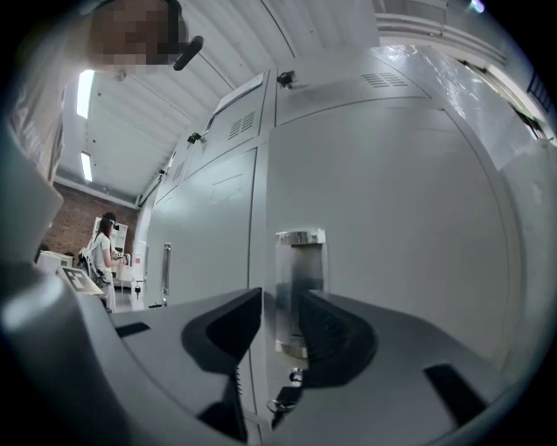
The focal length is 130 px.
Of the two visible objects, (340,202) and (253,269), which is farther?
(253,269)

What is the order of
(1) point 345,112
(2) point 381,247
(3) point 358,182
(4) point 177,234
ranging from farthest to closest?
(4) point 177,234
(1) point 345,112
(3) point 358,182
(2) point 381,247

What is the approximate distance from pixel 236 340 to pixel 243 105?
450mm

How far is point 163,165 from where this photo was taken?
2148 mm

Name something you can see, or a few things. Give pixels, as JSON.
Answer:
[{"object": "key", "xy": [287, 397]}, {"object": "person", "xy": [104, 254]}]

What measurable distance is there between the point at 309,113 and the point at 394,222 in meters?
0.19

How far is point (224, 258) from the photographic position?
16.3 cm

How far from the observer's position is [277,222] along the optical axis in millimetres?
140

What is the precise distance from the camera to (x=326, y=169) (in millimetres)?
129

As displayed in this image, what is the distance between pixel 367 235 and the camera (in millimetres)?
98

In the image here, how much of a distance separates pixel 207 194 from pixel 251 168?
3.97 inches

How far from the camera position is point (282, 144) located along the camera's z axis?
6.59 inches

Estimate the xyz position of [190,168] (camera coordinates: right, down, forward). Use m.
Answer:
(-0.246, -0.153, 0.314)

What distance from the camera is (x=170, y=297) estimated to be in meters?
0.21

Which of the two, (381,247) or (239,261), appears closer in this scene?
(381,247)

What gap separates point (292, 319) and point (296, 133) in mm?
225

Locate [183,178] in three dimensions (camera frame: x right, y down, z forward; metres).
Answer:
(-0.271, -0.126, 0.318)

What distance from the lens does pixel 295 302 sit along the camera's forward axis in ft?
0.39
